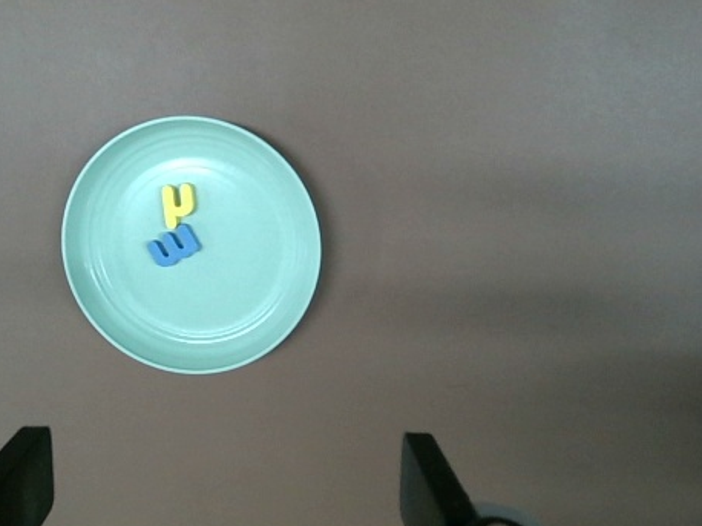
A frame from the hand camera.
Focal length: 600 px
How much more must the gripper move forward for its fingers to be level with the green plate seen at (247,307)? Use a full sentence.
The along-axis distance from the fingertips to the green plate seen at (247,307) works out to 31.0 cm.
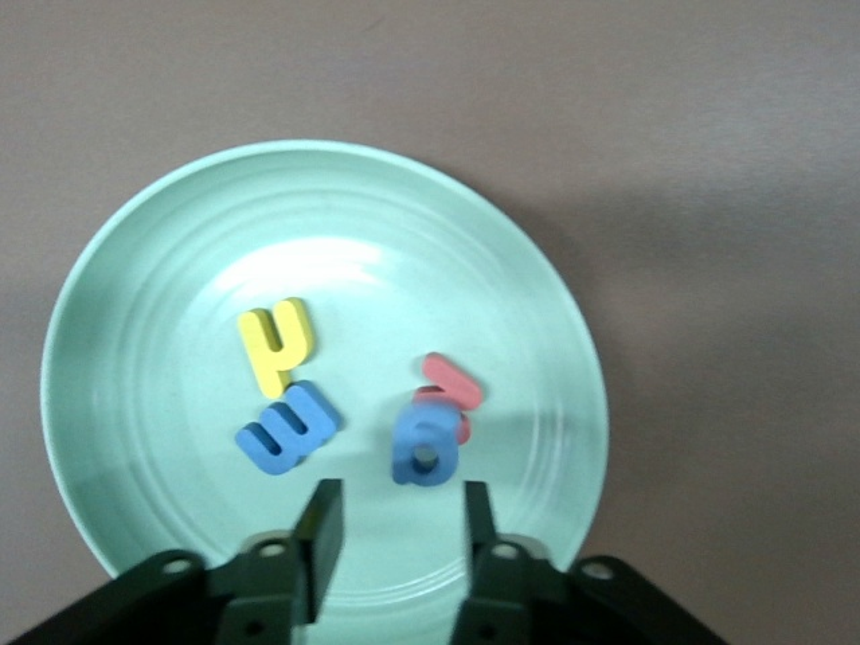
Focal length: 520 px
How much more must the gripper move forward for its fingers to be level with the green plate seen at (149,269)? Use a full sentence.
The along-axis distance from the fingertips to the green plate seen at (149,269) works out to 3.0 cm.
